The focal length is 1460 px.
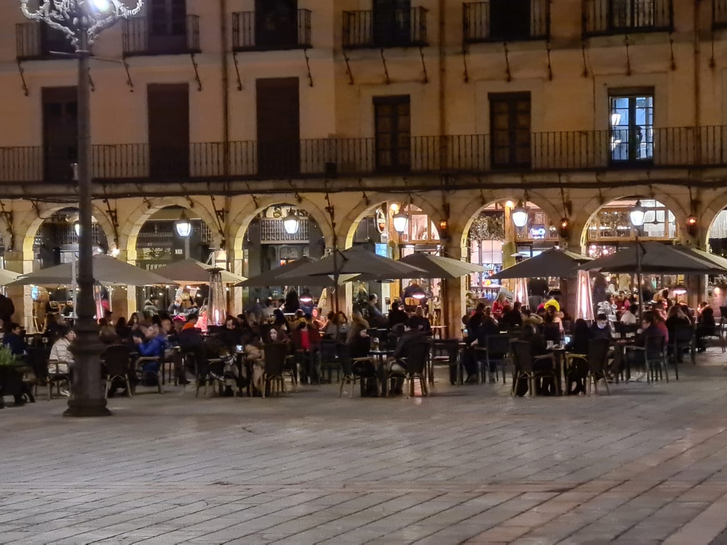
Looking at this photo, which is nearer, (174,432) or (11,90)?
(174,432)

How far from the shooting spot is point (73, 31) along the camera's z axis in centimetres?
1909

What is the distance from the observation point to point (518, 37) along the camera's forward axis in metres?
32.2

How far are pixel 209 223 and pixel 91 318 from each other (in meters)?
16.0

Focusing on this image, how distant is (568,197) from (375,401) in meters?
13.5

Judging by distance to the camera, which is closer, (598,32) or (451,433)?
(451,433)

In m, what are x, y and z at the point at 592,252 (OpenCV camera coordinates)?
(5.43, -0.47, 34.59)

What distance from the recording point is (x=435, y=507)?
1009 centimetres

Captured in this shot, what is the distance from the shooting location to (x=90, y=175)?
18.2 m

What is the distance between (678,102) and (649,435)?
18.3m

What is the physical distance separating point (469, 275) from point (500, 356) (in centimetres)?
1310

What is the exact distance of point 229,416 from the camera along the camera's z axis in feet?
58.2

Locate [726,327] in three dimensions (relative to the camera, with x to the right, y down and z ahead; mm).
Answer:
(8458, 1277, 33956)

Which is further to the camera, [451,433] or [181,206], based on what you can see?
[181,206]

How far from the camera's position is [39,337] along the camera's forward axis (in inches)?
1072

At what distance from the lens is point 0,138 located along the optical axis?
3451 centimetres

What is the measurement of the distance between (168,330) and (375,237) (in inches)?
435

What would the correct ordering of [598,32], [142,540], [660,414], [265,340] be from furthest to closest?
1. [598,32]
2. [265,340]
3. [660,414]
4. [142,540]

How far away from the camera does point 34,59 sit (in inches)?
1337

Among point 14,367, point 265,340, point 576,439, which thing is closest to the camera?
point 576,439

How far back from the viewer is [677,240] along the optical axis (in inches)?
1302

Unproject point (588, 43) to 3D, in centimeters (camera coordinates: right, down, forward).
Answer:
(491, -499, 3178)

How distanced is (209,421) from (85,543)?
26.6 feet
